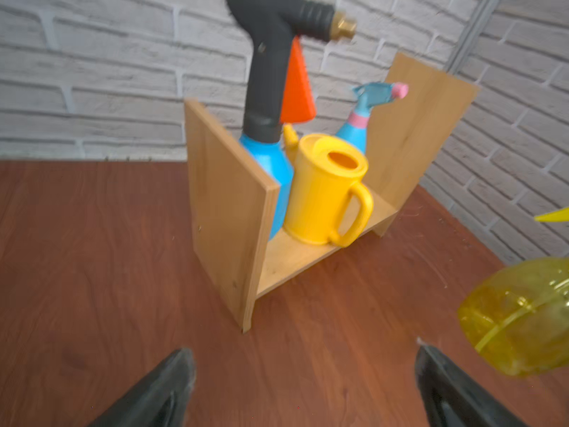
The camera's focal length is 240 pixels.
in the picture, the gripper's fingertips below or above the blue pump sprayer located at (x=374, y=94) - Below.
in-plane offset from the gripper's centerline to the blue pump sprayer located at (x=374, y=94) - 9.4 centimeters right; 8.4 centimeters up.
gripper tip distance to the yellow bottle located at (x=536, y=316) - 23.9 centimeters.
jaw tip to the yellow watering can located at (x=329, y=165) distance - 22.4 centimeters.
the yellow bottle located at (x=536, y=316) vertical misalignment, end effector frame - 8.0 centimeters down.
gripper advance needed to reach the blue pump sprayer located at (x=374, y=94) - 30.4 centimeters.
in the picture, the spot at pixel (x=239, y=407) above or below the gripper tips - Below.
